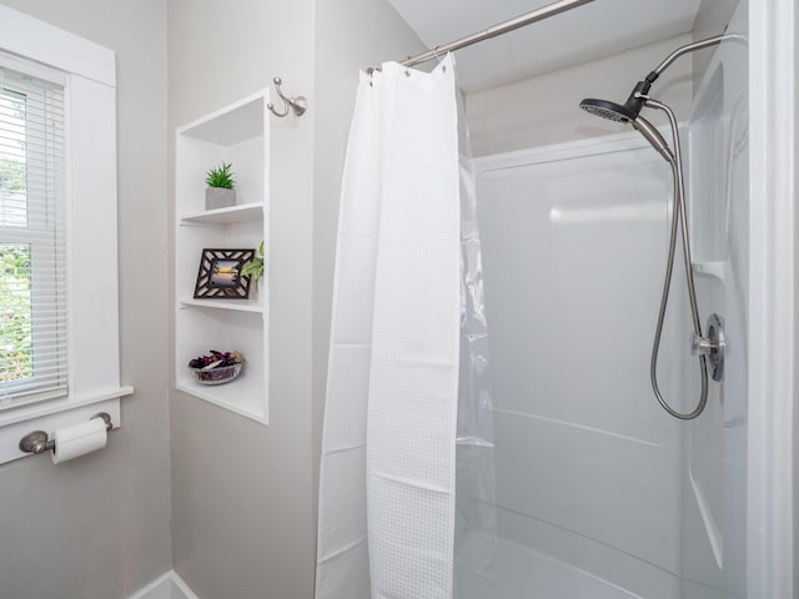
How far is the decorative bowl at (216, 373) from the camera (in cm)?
127.1
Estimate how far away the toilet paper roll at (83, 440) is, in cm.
104.4
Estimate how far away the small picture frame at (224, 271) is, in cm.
129.7
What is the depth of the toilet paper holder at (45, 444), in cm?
100.7
